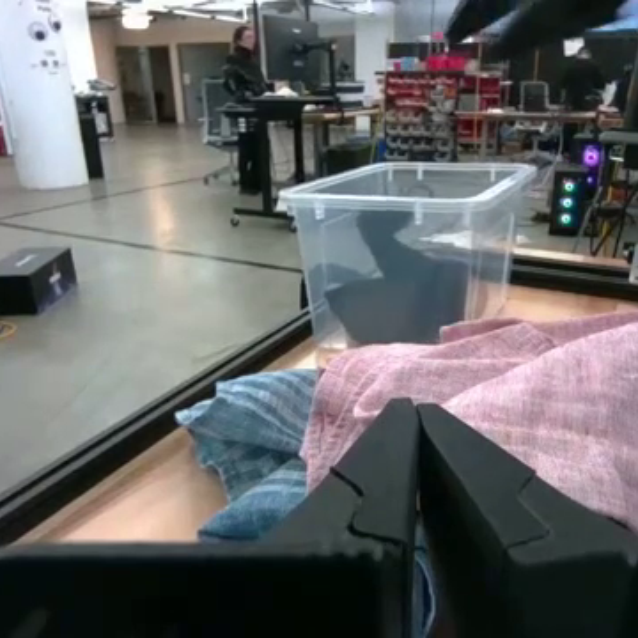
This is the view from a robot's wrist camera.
- end effector approach distance the dark cloth at [385, 291]: 37.9 centimetres.
